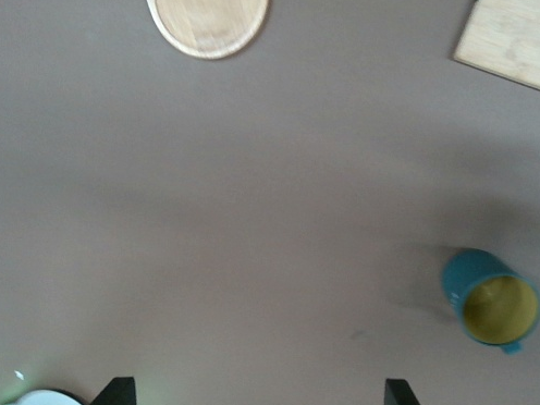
Along where the gripper points, the separation between its tips and the cup at (508, 306) is 303 millimeters.
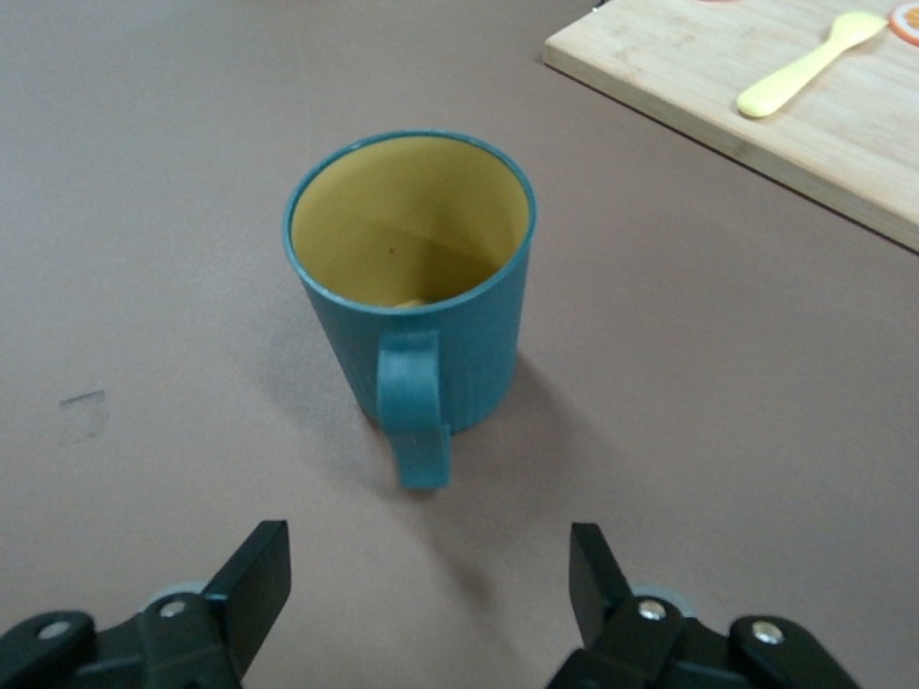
Along where the gripper points, the separation between its tips and the cup at (409, 226) is 76 millimeters.
